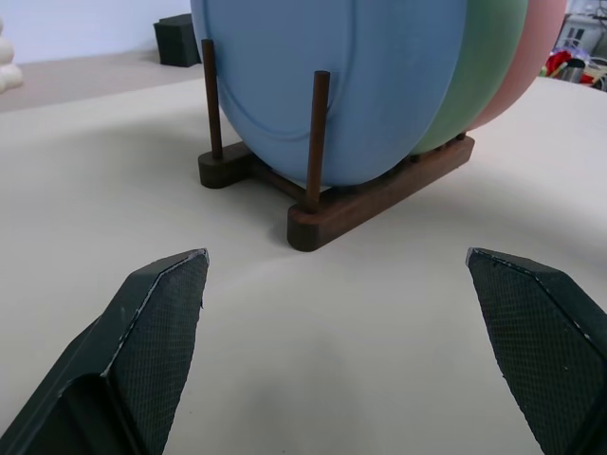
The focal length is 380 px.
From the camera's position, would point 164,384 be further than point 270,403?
No

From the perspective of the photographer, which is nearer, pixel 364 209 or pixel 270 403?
pixel 270 403

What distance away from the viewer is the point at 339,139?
18.7cm

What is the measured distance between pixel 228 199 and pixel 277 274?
0.078m

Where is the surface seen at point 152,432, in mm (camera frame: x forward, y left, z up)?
(66, 27, -36)

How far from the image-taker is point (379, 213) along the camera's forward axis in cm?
24.6

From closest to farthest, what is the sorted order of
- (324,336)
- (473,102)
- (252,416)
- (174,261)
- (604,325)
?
(604,325), (174,261), (252,416), (324,336), (473,102)

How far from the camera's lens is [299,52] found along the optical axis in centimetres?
18.1

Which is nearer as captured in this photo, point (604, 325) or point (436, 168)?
point (604, 325)

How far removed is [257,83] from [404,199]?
4.94 inches

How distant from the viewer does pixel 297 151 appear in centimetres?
20.9

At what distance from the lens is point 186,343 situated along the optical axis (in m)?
0.084

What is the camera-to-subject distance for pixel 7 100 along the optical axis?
1.257 ft

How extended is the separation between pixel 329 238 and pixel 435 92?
0.093 metres

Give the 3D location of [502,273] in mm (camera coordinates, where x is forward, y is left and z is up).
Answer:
(85, -46, -10)

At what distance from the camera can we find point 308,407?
13.4 centimetres

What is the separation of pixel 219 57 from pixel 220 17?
2.2cm

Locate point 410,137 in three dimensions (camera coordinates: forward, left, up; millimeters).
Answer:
(182, -52, 45)

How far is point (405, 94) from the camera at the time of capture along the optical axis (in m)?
0.162

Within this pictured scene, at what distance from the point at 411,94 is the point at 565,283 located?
0.115 m

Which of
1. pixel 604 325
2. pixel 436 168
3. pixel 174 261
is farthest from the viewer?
pixel 436 168

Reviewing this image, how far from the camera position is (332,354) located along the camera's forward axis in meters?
0.154
